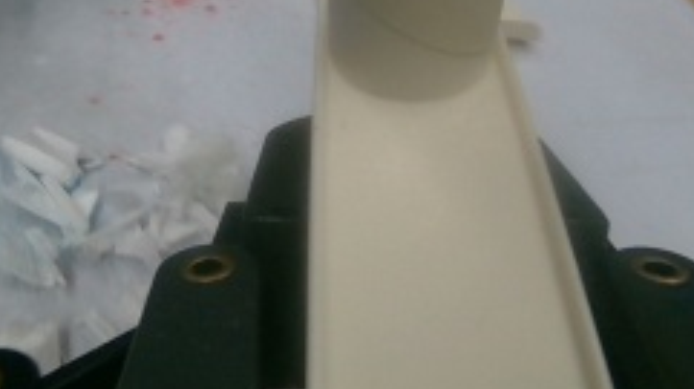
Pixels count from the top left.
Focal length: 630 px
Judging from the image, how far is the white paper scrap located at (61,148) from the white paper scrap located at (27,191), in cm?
1.9

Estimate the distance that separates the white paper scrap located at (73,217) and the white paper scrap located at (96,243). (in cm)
1.2

